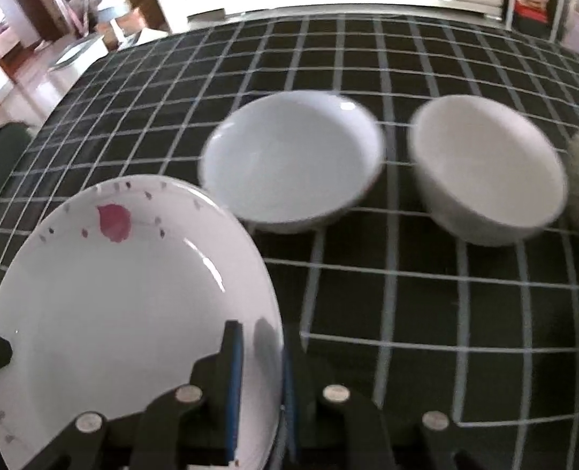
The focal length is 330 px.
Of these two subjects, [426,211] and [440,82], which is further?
[440,82]

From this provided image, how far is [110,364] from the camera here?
0.134 metres

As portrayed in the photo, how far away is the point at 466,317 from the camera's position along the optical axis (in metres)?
0.182

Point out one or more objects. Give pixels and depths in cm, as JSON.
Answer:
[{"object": "pale blue-white bowl", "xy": [291, 161], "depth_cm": 23.1}, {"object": "white bowl", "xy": [489, 172], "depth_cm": 19.6}]

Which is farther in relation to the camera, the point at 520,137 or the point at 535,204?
the point at 520,137

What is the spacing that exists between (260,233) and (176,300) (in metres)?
0.104

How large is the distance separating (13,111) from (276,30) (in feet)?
7.684

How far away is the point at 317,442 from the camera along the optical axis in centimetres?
6.5

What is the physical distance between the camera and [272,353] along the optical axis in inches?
4.07

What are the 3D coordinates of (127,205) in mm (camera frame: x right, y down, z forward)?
(-80, -15, 148)

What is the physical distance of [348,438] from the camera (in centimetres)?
6.1

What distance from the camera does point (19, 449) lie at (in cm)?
9.2

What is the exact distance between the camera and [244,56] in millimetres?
372

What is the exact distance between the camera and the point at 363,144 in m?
0.203

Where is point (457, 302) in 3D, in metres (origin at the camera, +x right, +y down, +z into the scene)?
(0.109, 0.042, 0.188)

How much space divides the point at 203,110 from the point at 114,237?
0.715 ft

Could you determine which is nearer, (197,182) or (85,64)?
(197,182)

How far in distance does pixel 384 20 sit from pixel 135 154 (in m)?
0.383
